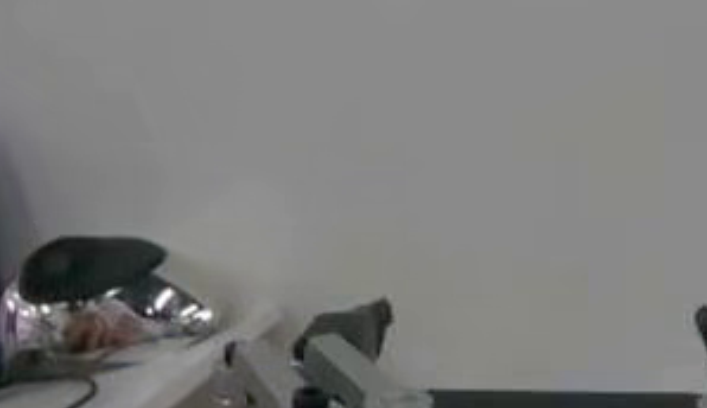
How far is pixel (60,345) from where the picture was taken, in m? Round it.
0.71m.
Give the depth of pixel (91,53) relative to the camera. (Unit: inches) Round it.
30in.
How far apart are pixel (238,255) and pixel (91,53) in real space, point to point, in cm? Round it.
23cm.
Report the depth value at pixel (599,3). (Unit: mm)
603mm.
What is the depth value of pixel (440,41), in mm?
651mm.
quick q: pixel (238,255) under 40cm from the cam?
No.
